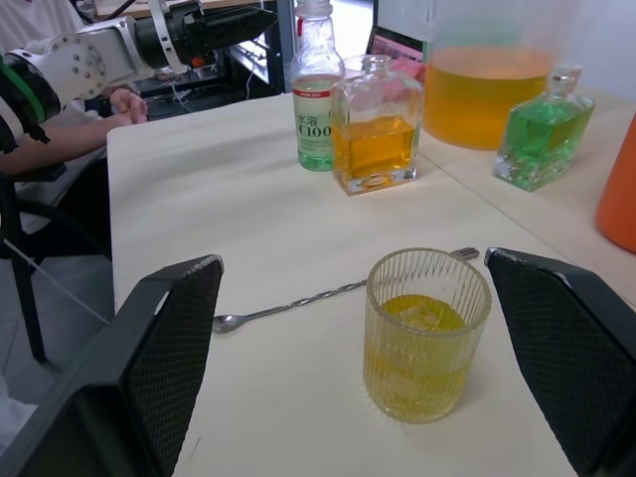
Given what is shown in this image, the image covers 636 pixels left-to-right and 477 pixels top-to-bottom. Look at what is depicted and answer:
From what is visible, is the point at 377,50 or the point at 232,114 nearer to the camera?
the point at 232,114

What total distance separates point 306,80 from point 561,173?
333 mm

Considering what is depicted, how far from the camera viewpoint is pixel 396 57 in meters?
0.995

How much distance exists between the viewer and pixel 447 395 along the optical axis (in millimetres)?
238

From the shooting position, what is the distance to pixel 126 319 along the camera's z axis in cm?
6.5

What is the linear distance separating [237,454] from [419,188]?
342mm

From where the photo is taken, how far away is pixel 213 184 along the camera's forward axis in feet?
1.570

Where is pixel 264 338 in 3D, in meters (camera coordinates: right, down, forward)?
(-0.042, 0.080, 0.303)

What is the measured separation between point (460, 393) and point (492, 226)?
207 mm

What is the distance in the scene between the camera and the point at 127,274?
35.9 centimetres

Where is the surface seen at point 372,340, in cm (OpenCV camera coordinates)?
(3.2, 6.3, 23.2)

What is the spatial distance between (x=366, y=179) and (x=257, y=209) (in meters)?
0.128

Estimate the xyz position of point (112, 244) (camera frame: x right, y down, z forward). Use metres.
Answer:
(-0.205, 0.010, 0.386)

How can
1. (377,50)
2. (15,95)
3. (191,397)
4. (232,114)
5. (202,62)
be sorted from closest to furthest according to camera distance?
(191,397) < (15,95) < (202,62) < (232,114) < (377,50)

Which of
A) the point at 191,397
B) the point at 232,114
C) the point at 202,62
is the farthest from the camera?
the point at 232,114

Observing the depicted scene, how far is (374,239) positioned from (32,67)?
0.358 metres

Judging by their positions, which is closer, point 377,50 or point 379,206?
point 379,206

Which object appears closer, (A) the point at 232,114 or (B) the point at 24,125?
(B) the point at 24,125

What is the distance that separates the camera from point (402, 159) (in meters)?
0.447

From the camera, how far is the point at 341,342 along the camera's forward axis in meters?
0.300

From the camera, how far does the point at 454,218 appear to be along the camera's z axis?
41.6cm

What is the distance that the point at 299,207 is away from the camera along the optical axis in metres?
0.440

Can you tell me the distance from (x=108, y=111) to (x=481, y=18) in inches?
35.91
